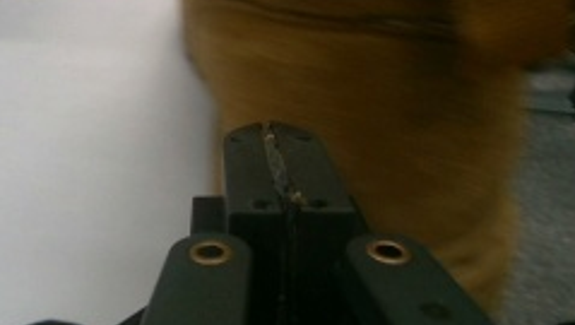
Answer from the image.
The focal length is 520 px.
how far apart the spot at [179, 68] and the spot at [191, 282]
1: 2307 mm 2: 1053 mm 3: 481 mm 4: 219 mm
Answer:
4: 219 mm
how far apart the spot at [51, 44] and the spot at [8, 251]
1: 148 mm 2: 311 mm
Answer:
1: 148 mm
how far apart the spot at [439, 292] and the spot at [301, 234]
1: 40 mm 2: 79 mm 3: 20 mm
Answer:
3: 20 mm
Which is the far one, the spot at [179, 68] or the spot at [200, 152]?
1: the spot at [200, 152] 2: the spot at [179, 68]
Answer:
2: the spot at [179, 68]
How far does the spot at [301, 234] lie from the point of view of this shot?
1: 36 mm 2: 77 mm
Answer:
2: 77 mm
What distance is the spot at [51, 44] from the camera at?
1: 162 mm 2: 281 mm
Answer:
2: 281 mm
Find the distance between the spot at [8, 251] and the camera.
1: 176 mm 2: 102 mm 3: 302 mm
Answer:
1: 176 mm
